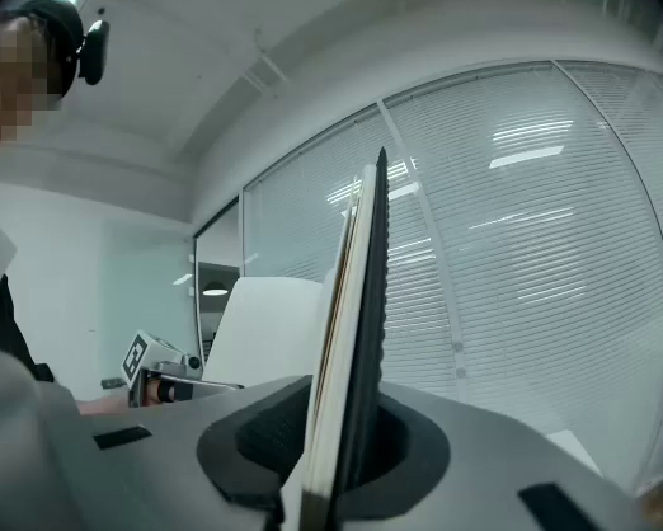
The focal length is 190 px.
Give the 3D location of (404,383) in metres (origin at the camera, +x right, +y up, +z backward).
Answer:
(0.314, -0.494, -0.704)

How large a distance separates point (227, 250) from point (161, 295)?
807 mm

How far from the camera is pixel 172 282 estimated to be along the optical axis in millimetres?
1581

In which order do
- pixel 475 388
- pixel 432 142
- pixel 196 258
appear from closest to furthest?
pixel 475 388 < pixel 432 142 < pixel 196 258

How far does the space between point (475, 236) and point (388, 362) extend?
2.097 ft

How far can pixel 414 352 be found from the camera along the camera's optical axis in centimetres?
71.3

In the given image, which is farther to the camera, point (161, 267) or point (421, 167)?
point (161, 267)

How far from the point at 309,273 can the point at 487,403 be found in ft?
3.35

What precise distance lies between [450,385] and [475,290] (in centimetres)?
39.3

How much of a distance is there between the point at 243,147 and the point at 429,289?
1.88m

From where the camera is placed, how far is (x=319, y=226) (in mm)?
1051

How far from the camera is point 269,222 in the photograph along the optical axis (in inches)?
49.37

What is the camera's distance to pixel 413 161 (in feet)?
2.74

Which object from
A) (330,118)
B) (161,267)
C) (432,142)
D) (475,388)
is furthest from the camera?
(161,267)

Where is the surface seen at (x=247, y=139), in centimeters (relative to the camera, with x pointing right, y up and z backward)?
(-77.9, 119.8, -154.2)

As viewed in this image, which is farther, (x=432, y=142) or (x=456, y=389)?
(x=432, y=142)

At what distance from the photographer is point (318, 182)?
1109 mm

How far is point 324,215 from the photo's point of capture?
3.429 feet

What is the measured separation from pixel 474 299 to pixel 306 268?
0.81 meters

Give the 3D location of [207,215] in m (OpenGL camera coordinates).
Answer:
(-1.210, 0.508, -1.664)

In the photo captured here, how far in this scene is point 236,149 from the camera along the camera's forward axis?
1.60 metres

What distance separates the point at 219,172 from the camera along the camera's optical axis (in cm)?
169.9

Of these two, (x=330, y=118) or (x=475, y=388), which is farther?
(x=330, y=118)
